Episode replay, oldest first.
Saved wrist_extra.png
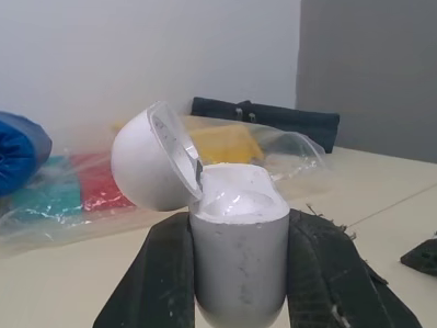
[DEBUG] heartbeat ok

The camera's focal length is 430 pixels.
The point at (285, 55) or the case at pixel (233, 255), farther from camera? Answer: The point at (285, 55)
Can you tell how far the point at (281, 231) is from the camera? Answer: 8.2 centimetres
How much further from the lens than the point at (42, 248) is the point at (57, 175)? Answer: 11.8 centimetres
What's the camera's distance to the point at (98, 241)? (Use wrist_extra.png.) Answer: 38.2 centimetres
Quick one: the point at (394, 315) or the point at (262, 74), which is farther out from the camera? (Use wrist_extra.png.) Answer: The point at (262, 74)
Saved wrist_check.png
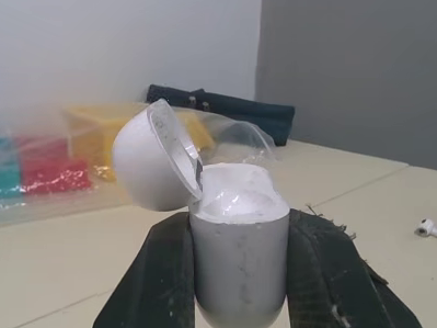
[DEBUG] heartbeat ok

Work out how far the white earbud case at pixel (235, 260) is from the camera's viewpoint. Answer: 8.0 centimetres
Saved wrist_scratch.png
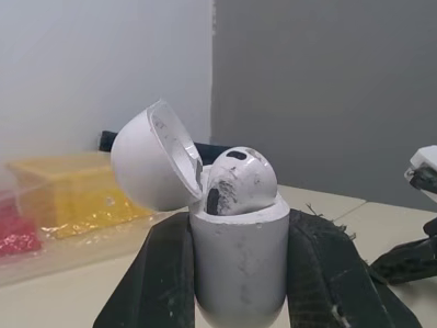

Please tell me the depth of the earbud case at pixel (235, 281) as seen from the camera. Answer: 8.1 centimetres
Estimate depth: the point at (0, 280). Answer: 36.4 centimetres
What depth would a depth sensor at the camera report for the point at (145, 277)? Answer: 6.8 centimetres
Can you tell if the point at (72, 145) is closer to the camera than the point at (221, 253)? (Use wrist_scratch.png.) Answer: No
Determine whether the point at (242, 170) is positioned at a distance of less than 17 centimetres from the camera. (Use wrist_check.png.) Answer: Yes
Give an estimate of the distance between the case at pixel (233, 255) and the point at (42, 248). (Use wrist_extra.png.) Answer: 33.4 centimetres
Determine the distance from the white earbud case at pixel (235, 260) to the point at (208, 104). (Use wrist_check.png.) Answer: 65.9 centimetres
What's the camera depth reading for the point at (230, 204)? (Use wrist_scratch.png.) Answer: 8.2 centimetres
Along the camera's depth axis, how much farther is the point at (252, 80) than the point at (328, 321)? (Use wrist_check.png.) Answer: 93.5 centimetres
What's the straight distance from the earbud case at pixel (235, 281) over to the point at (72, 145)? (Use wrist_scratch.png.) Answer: 69.7 centimetres
